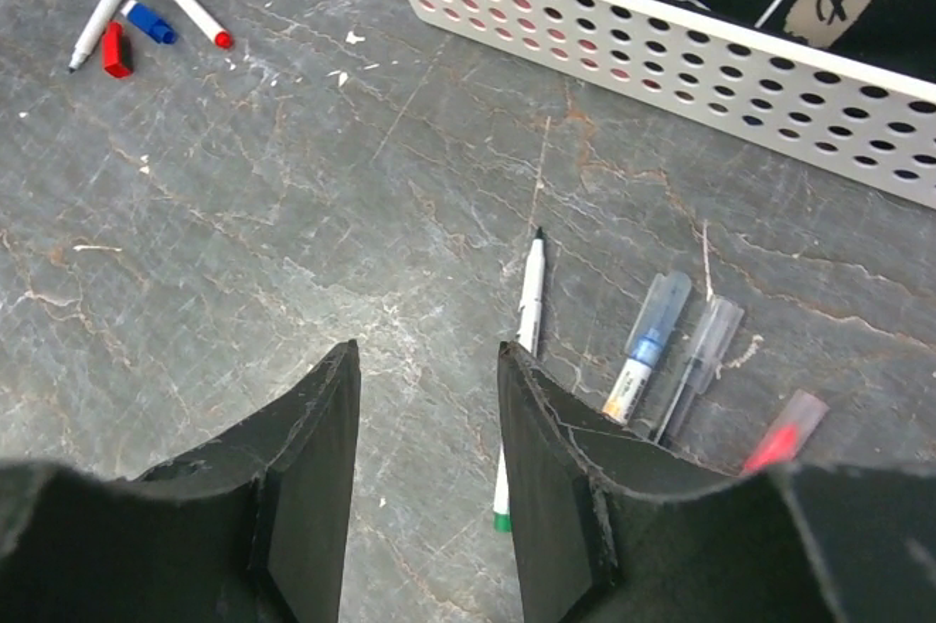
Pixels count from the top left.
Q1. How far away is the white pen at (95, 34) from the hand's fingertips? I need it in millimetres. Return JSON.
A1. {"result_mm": 362}

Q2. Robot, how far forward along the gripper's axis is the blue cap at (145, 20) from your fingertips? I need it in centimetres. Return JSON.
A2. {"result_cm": 27.4}

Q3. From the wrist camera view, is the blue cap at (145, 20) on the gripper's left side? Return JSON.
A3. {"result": true}

